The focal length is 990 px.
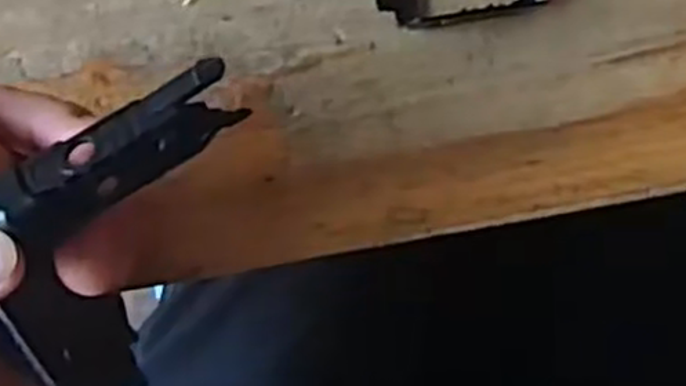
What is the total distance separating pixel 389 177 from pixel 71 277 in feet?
0.374

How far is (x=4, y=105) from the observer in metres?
0.250

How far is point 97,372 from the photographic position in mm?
251

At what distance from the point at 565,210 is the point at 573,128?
0.084ft

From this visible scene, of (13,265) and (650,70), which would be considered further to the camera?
(650,70)

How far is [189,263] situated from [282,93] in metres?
0.060

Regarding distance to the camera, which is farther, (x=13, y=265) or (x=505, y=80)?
(x=505, y=80)

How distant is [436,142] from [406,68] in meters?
0.025

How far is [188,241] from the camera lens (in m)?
0.300

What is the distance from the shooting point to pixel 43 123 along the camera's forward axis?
0.785 feet

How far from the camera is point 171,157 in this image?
22.5 cm

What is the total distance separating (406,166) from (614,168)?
6.6 centimetres

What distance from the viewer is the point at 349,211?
0.313 metres

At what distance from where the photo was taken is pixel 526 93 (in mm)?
313

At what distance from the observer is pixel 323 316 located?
1.341 feet

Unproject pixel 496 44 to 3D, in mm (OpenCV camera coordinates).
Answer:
(48, -47, 313)

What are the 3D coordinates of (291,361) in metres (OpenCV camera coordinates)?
(-0.021, 0.069, 0.406)

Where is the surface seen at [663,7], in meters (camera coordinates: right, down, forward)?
(0.101, -0.059, 0.319)

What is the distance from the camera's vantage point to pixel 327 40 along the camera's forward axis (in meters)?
0.309

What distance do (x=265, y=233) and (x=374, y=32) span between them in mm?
72
